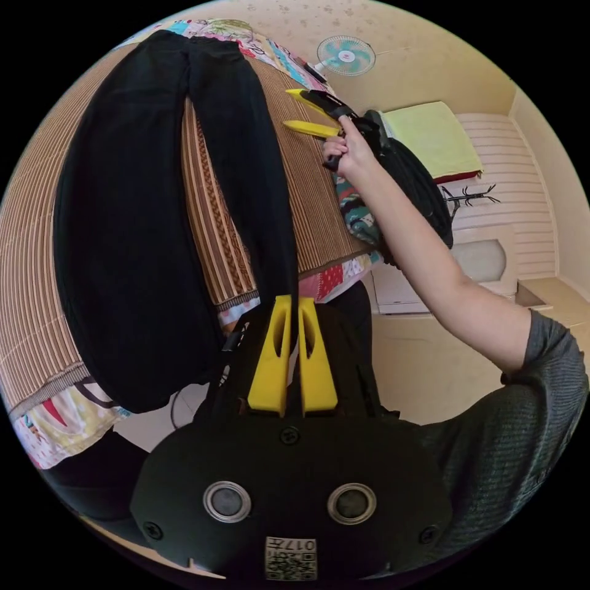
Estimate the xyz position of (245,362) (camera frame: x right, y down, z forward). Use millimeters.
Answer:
(-25, 29, 75)

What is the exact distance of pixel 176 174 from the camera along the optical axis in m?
0.119

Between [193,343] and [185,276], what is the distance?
6.0cm

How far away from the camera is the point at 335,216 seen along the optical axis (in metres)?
0.348

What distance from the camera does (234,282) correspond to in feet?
0.546

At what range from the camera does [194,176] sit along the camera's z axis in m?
0.135

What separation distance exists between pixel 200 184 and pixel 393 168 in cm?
43.4

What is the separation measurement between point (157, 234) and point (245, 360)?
0.439 feet

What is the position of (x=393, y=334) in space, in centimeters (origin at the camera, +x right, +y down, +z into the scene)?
(74.1, 25.7, 122.5)

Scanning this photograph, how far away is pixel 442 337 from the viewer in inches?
38.10

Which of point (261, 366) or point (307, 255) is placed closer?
point (261, 366)

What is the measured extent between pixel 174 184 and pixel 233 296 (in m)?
0.130

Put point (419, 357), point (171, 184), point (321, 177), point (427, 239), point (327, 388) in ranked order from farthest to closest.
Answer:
point (419, 357)
point (321, 177)
point (427, 239)
point (171, 184)
point (327, 388)

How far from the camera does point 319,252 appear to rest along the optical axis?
10.94 inches

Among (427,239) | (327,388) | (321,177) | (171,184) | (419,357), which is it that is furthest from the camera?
(419,357)

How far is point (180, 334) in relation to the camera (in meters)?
0.127

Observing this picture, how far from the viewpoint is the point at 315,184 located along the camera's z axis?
11.89 inches

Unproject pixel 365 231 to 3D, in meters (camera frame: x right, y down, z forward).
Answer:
(0.163, -0.169, 0.382)

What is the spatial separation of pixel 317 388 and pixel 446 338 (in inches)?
53.57

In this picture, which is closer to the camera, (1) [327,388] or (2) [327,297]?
(1) [327,388]

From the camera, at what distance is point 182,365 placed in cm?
12.6

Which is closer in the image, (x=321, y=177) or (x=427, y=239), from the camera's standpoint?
(x=427, y=239)

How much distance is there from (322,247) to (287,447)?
285mm
